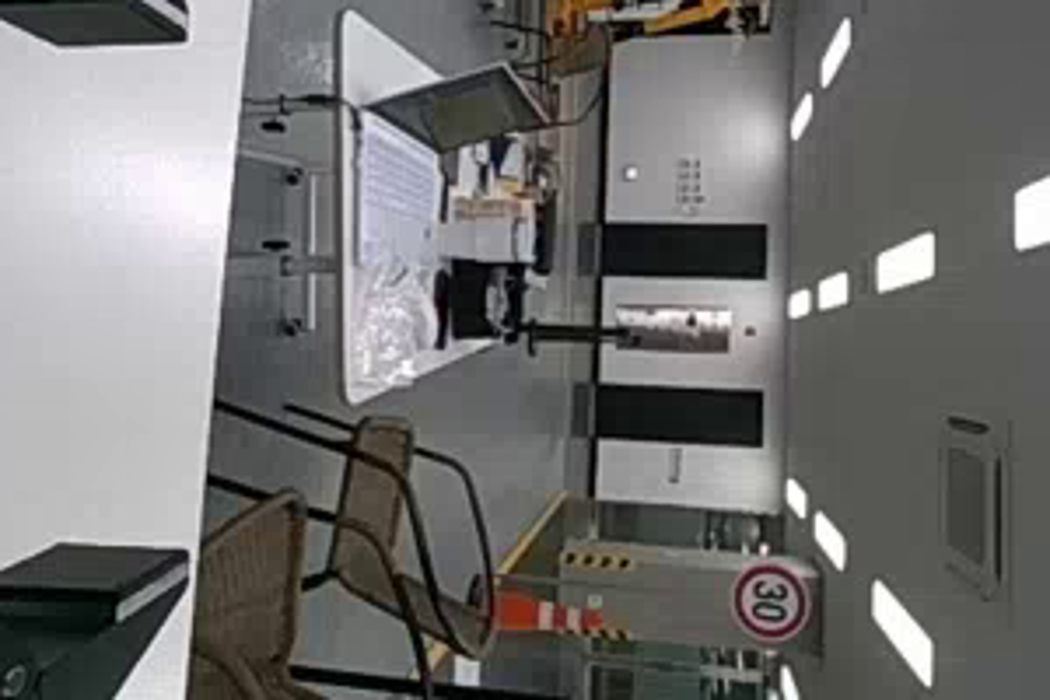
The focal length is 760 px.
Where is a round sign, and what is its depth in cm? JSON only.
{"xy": [771, 596], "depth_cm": 447.0}
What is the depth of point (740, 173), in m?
10.312
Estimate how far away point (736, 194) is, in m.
10.299
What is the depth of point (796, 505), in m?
9.011
